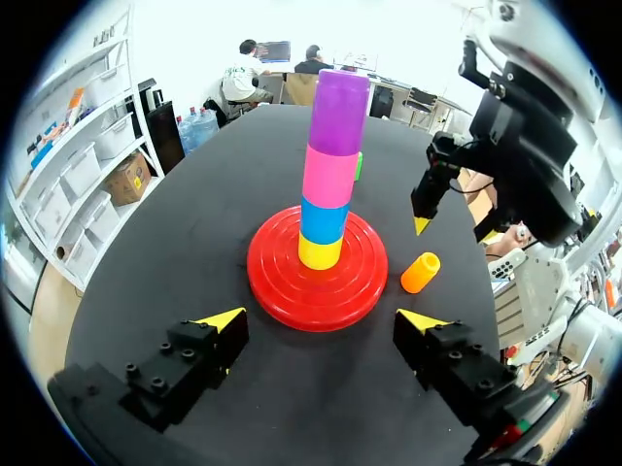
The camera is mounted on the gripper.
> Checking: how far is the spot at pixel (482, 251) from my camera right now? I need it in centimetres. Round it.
30 centimetres.
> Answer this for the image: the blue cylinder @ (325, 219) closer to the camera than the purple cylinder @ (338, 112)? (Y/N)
N.
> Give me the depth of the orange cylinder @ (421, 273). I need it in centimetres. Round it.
21 centimetres.
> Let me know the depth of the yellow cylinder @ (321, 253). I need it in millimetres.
203 millimetres.
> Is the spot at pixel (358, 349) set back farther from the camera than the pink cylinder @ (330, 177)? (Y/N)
Y.
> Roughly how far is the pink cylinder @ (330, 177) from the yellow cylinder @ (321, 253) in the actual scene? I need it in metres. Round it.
0.09 metres.
